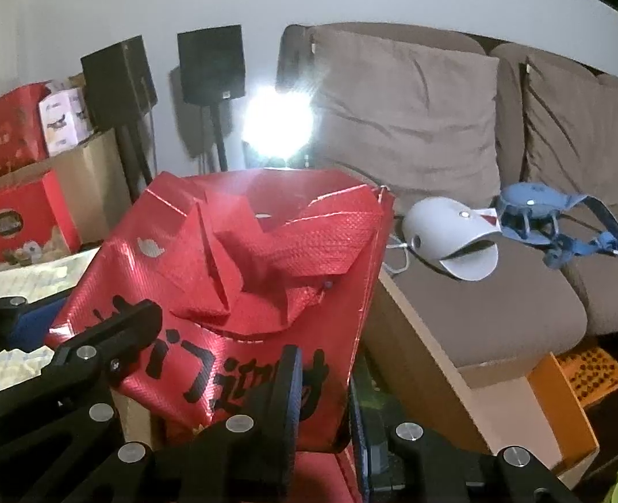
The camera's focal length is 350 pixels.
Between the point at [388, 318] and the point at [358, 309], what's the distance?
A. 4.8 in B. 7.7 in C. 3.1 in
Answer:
B. 7.7 in
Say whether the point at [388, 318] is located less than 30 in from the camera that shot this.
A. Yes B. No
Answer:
A. Yes
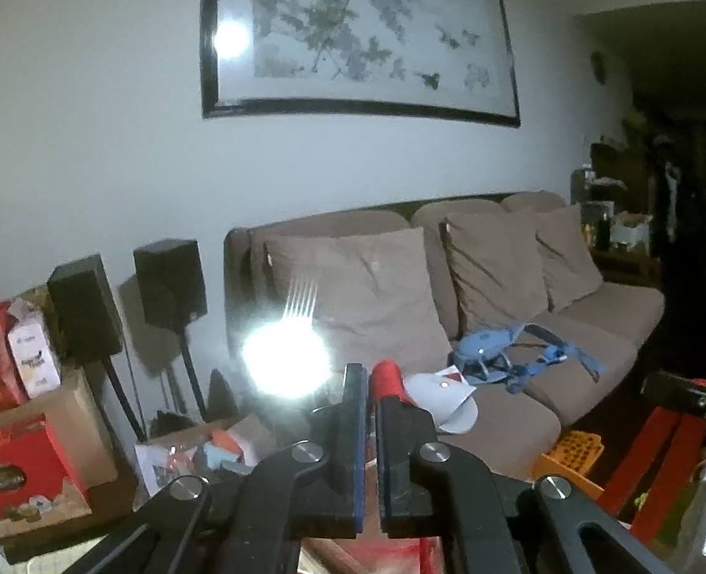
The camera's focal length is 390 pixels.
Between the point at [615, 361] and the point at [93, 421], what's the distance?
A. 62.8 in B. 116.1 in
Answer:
A. 62.8 in
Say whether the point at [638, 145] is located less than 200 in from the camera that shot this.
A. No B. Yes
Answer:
B. Yes
